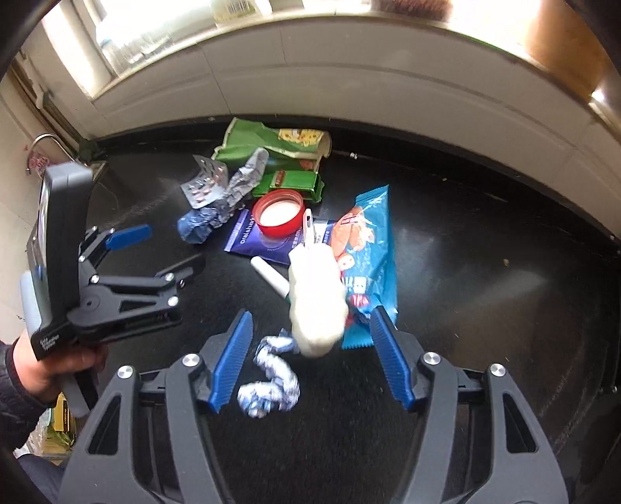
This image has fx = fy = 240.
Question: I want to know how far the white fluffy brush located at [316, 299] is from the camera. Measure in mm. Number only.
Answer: 158

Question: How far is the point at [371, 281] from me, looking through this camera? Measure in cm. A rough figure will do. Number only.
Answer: 18

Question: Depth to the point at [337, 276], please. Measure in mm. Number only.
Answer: 175

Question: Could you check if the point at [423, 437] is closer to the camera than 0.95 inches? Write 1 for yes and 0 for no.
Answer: 0

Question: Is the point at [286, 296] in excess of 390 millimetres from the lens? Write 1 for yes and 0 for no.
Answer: 0

